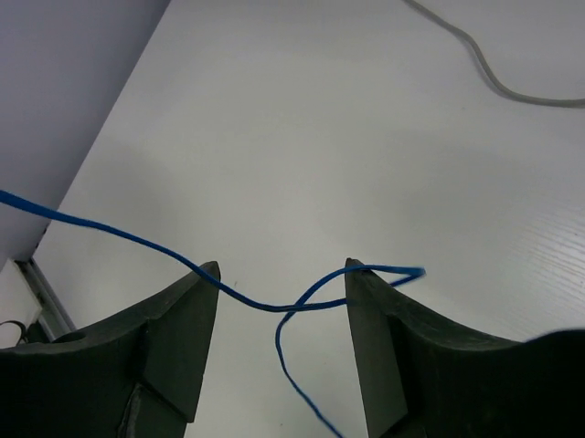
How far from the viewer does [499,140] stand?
26.8cm

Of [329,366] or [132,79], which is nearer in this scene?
[329,366]

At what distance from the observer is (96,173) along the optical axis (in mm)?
575

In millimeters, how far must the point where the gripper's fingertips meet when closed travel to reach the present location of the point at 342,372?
171

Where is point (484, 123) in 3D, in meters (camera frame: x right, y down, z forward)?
(0.148, -0.076, 0.277)

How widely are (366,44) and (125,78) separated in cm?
50.9

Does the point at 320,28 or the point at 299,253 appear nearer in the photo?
the point at 299,253

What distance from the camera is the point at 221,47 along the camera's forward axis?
1.612 ft

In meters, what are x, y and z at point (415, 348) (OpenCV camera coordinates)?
(0.022, 0.023, 0.065)

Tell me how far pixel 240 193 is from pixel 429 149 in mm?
198

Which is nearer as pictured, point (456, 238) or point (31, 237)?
point (456, 238)

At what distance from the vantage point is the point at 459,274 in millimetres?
257

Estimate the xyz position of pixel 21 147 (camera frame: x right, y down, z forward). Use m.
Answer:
(-0.463, -0.126, 0.606)

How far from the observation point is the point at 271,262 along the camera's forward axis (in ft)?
1.139

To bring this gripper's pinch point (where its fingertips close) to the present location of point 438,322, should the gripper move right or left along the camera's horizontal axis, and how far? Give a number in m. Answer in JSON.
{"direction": "right", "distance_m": 0.038}

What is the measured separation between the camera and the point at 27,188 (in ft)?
2.086

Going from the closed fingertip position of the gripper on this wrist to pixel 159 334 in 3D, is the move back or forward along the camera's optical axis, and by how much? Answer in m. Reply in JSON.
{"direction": "back", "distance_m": 0.065}

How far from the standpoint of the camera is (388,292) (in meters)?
0.106

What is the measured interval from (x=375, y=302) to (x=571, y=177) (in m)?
0.221

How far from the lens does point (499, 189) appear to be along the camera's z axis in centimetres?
25.9

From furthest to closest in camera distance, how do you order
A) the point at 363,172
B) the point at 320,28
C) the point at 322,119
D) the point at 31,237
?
1. the point at 31,237
2. the point at 320,28
3. the point at 322,119
4. the point at 363,172

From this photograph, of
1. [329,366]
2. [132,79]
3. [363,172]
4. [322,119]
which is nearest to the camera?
[329,366]

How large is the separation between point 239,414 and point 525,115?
337 millimetres

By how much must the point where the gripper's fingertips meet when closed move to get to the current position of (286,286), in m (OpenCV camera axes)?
(-0.002, 0.041, 0.182)

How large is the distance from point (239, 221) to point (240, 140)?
99 mm

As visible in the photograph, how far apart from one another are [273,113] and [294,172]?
0.085m

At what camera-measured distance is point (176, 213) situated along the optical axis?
442mm
